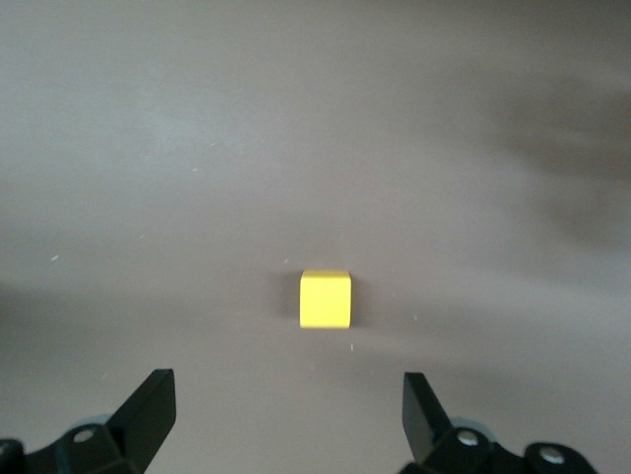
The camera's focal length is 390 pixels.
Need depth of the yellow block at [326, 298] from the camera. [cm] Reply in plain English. The yellow block at [326, 298] sits about 38.6 cm away.
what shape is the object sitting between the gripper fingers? it looks like a small cube.
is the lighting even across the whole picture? no, there are soft shadows and darker patches, like the one at the upper right.
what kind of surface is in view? a plain, smooth grey surface
